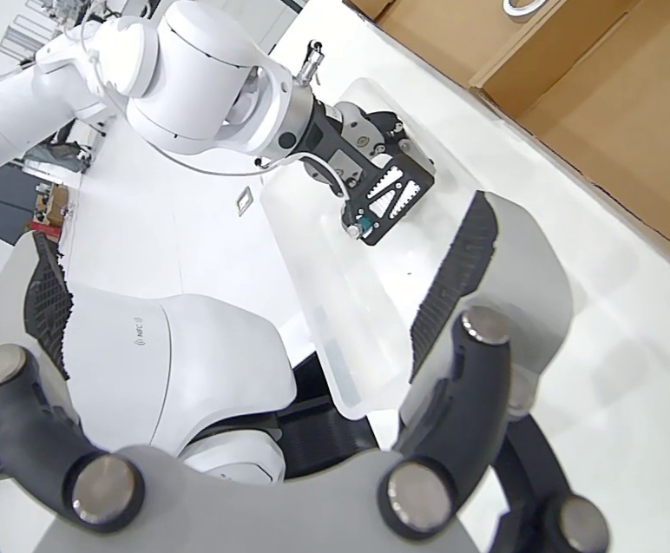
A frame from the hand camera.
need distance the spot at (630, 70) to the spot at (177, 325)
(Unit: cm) 53.8 cm
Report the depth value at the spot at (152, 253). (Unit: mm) 2715 mm
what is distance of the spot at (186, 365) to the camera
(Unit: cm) 48.9 cm
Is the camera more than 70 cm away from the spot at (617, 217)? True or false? False
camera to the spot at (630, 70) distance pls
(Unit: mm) 357 mm
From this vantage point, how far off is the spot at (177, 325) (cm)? 51.7 cm
